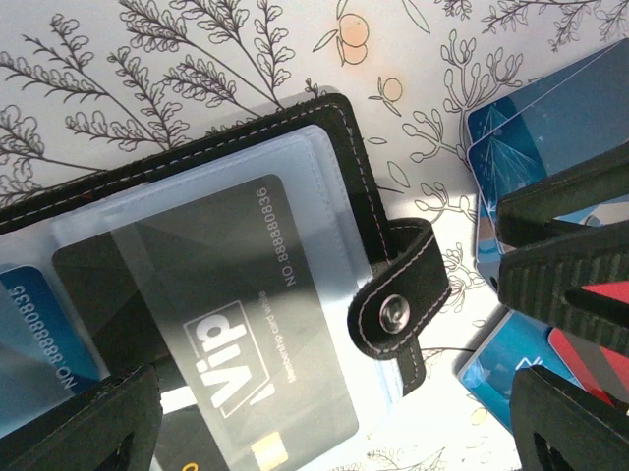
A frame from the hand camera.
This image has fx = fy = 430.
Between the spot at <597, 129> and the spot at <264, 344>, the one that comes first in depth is the spot at <264, 344>.
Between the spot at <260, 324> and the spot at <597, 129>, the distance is 148 millimeters.
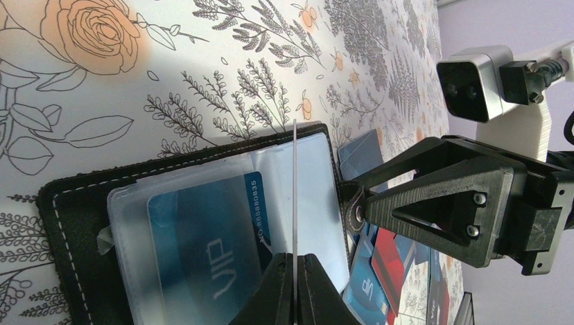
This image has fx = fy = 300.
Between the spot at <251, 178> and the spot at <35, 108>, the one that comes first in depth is the spot at <35, 108>.
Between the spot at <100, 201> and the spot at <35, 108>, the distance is 30 millimeters.
